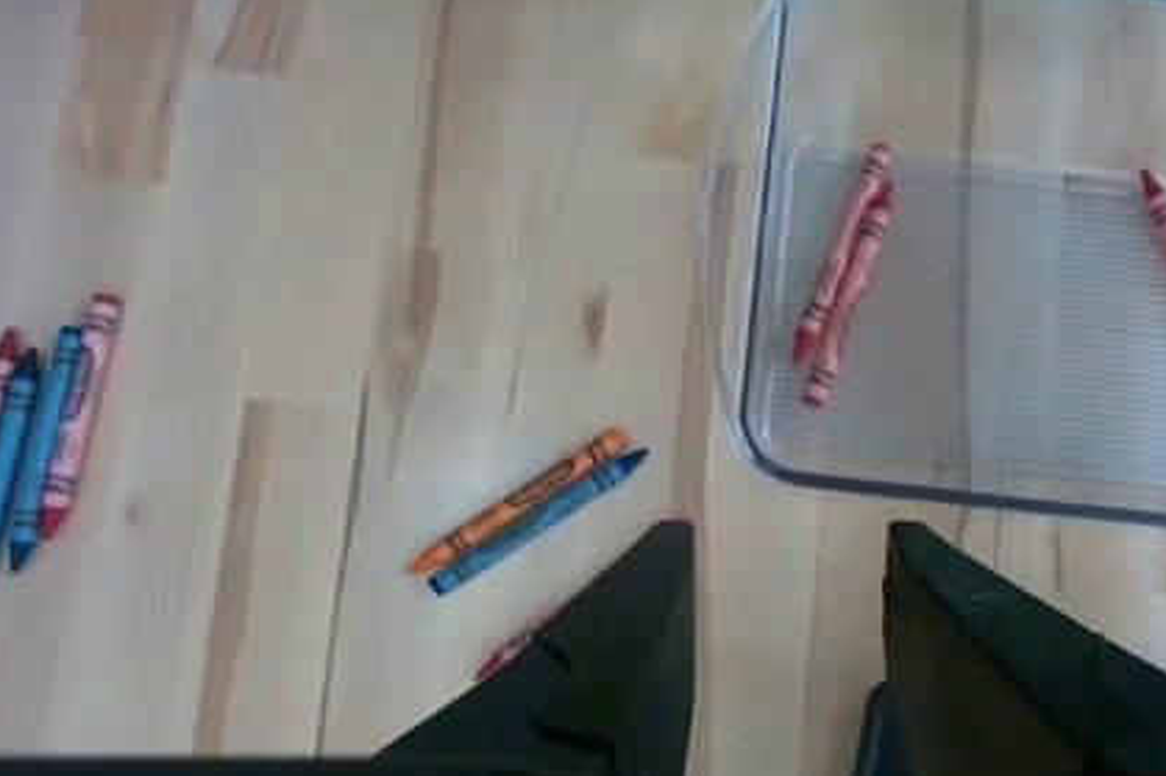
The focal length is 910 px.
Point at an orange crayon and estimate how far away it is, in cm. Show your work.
Location: (599, 451)
Opposite edges: (409, 574), (624, 434)
Span in pixels = sqrt((624 - 409)^2 + (574 - 434)^2) = 257 px
Real span ≈ 9.3 cm
Distance = focal length * real span / span in pixels = 910 * 9.3 / 257 = 32.9 cm
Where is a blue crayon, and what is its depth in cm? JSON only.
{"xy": [23, 382], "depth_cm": 32.8}
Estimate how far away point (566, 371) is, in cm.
34.5
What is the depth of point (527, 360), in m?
0.344
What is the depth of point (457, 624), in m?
0.333
